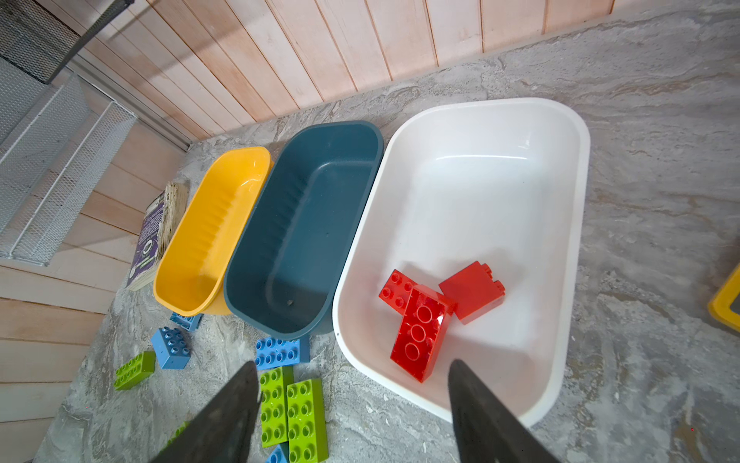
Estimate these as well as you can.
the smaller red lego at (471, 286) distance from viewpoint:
21cm.
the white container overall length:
25cm.
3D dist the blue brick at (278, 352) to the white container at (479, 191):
27cm.
